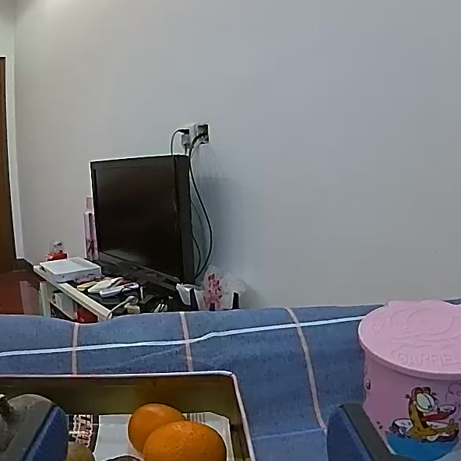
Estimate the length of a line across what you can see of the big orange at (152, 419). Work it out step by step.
Physical span: about 3.5 cm
Edges: (128, 438), (170, 406)
Span in pixels = sqrt((170 - 128)^2 + (438 - 406)^2) = 53 px
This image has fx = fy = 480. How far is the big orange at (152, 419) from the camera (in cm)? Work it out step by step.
Depth = focal length * physical span / span in pixels = 480 * 3.5 / 53 = 31.7 cm
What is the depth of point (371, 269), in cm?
116.9
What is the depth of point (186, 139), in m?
1.75
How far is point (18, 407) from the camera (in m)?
0.28
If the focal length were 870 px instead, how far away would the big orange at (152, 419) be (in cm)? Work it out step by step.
Depth = focal length * physical span / span in pixels = 870 * 3.5 / 53 = 57.5 cm
